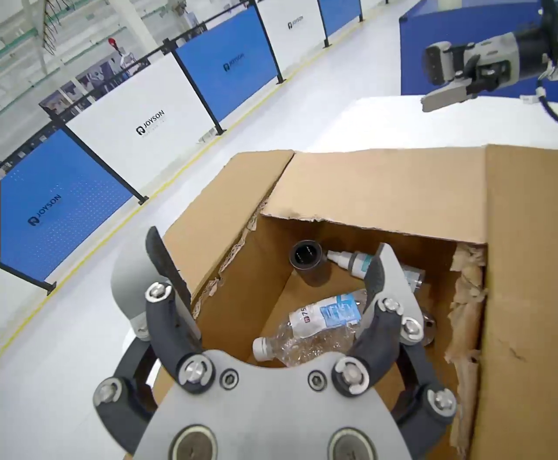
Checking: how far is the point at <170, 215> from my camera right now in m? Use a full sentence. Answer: The range from the camera to the point at <170, 215> is 2.03 m.
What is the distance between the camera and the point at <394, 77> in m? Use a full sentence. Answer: The point at <394, 77> sits 2.11 m from the camera.
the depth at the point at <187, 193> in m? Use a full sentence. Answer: The scene depth at the point at <187, 193> is 2.17 m.
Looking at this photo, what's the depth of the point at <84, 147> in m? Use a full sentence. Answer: Relative to the camera, the point at <84, 147> sits at a depth of 1.98 m.
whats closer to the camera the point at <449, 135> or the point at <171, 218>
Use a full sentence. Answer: Between the point at <171, 218> and the point at <449, 135>, the nearer to the camera turns out to be the point at <449, 135>.
